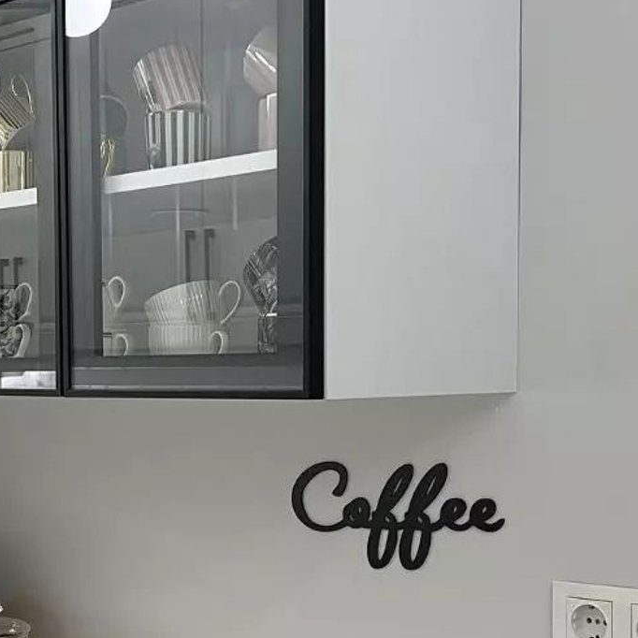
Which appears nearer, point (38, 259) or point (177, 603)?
point (38, 259)

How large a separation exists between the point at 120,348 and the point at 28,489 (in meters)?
0.80

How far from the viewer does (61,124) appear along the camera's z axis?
175 cm

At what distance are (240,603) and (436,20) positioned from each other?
2.99ft

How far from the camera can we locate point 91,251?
172 cm

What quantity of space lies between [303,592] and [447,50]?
2.60 feet

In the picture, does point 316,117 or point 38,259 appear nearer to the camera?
point 316,117

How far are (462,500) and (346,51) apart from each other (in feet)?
2.04

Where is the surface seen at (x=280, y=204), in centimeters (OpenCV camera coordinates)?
(-4, -12, 150)

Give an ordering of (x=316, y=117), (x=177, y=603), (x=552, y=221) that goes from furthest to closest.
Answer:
(x=177, y=603) > (x=552, y=221) > (x=316, y=117)

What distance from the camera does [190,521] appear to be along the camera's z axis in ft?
6.95

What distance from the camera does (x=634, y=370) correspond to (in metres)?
1.66

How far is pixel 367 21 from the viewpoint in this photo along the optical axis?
1530 millimetres

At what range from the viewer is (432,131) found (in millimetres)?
1617

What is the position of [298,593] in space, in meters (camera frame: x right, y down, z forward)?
(-0.03, 0.40, 1.97)

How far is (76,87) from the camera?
174cm

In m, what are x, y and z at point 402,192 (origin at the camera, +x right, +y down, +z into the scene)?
(0.09, -0.14, 1.57)

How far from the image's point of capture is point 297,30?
4.86 feet

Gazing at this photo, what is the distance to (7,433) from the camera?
95.3 inches

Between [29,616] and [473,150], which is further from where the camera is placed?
[29,616]

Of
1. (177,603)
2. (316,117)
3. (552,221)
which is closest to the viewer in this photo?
(316,117)

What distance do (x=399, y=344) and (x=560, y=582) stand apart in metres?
0.39

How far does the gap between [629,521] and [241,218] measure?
585mm
